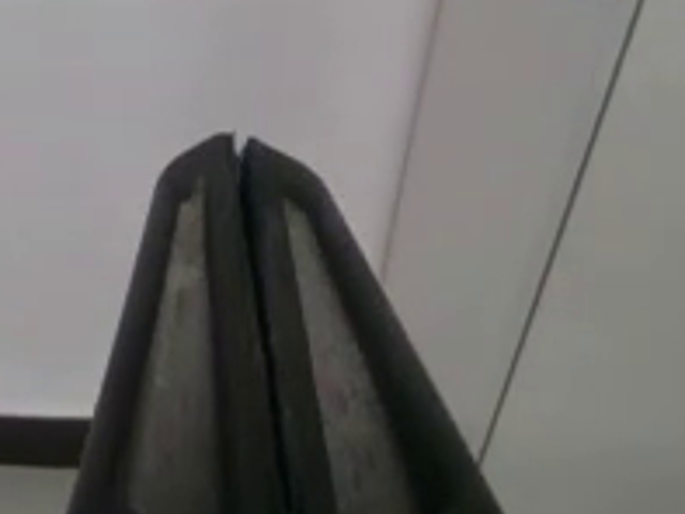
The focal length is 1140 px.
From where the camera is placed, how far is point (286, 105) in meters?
0.72

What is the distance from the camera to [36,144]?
27.92 inches

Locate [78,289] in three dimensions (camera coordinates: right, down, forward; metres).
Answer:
(-0.190, 0.023, 0.793)

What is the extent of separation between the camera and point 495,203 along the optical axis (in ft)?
1.83

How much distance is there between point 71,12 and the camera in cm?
65.8

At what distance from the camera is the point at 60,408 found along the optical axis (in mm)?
866

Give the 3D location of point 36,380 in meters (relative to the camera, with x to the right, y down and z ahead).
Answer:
(-0.235, 0.094, 0.845)

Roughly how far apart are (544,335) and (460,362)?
9.5 cm

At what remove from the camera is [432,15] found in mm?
685

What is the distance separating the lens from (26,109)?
0.69 m

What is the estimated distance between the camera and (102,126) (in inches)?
27.88

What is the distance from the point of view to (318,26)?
0.68m

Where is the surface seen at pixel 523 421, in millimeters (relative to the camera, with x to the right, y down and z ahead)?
(82, 78, 570)
